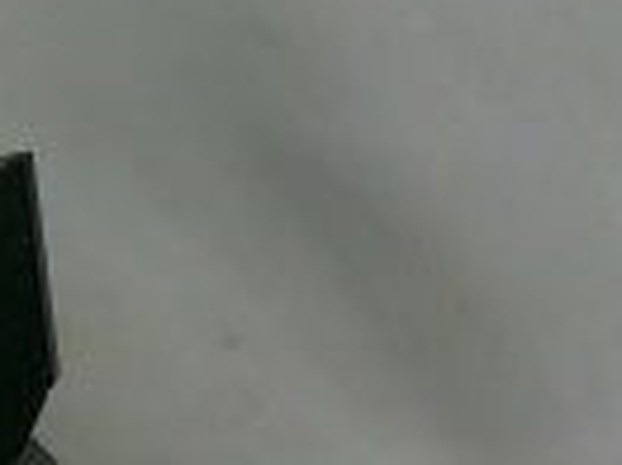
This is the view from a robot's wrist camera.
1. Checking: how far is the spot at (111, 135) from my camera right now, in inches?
5 in
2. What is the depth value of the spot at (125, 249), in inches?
5 in
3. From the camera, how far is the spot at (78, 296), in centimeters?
14 cm
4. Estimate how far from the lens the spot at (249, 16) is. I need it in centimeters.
12 cm
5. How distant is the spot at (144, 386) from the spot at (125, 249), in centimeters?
2 cm
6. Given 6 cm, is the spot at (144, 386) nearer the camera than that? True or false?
False
